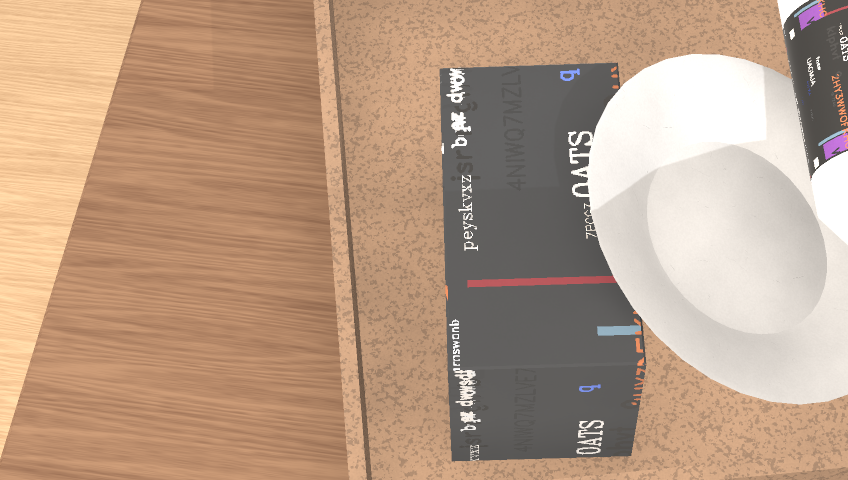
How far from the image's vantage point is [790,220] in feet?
2.189

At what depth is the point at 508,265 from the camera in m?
0.620

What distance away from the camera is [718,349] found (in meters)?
0.617

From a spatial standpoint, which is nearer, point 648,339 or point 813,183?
point 813,183

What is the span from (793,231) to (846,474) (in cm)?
11.4

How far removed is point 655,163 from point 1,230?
1.106 meters

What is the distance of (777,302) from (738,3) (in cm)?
18.3

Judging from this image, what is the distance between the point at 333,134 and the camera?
0.659 meters

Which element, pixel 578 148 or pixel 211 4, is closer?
pixel 578 148

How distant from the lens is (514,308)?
611 millimetres

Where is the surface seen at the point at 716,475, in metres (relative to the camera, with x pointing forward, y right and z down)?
(0.581, 0.098, 0.079)

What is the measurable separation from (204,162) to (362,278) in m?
0.093

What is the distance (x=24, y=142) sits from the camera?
169.6 centimetres

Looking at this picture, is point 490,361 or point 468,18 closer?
point 490,361

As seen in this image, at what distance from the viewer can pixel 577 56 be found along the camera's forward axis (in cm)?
76.5

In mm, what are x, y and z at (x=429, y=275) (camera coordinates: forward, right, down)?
(709, 2, 14)

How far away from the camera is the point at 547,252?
2.043ft

